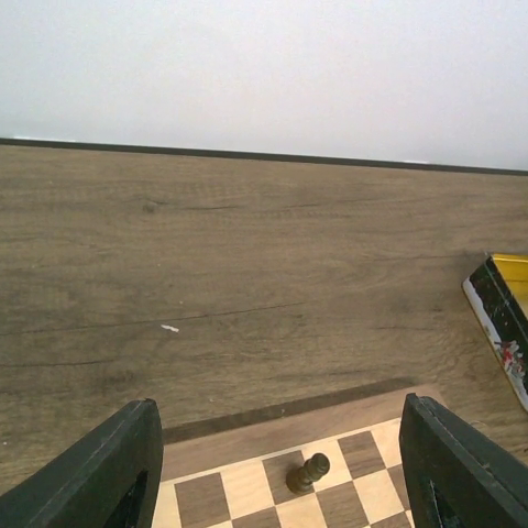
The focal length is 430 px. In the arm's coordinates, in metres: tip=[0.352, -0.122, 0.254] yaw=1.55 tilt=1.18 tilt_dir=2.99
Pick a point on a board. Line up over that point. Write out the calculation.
Board: pixel (205, 492)
Going straight down, the gripper lands: below the picture
Gap right in the picture: about 0.012 m
Gap up in the picture: about 0.039 m
Picture right, in the arm's axes = (cos(yaw), sin(yaw)) = (cos(1.55), sin(1.55)) = (0.021, 1.000)
Picture up, in the arm's axes = (-sin(yaw), cos(yaw)) = (-1.000, 0.021)
Move = gap right * picture right + gap up * picture up = 0.012 * (0.021, 1.000) + 0.039 * (-1.000, 0.021) = (-0.039, 0.013) m
Goal = tip + move = (0.352, -0.122) + (-0.039, 0.013) = (0.313, -0.109) m
Length of the move = sqrt((-0.039)^2 + 0.013^2) = 0.041 m
Lined up already (within 0.02 m)? 0.041 >= 0.02, so no
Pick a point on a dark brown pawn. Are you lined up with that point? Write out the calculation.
Dark brown pawn: pixel (300, 479)
Going straight down, the gripper lands: below the picture
Gap right in the picture: about 0.072 m
Gap up in the picture: about 0.047 m
Picture right, in the arm's axes = (cos(yaw), sin(yaw)) = (cos(1.55), sin(1.55)) = (0.021, 1.000)
Picture up, in the arm's axes = (-sin(yaw), cos(yaw)) = (-1.000, 0.021)
Move = gap right * picture right + gap up * picture up = 0.072 * (0.021, 1.000) + 0.047 * (-1.000, 0.021) = (-0.045, 0.073) m
Goal = tip + move = (0.352, -0.122) + (-0.045, 0.073) = (0.307, -0.049) m
Length of the move = sqrt((-0.045)^2 + 0.073^2) = 0.086 m
Lined up (within 0.02 m)? 0.086 >= 0.02, so no
